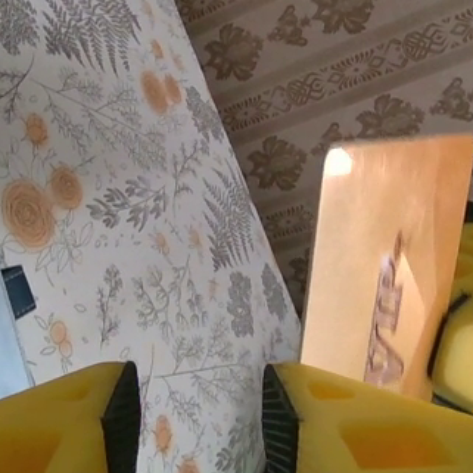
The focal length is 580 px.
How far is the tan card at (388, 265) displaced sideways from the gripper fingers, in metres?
right by 0.034
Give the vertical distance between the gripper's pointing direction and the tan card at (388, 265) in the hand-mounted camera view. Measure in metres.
up by 0.011
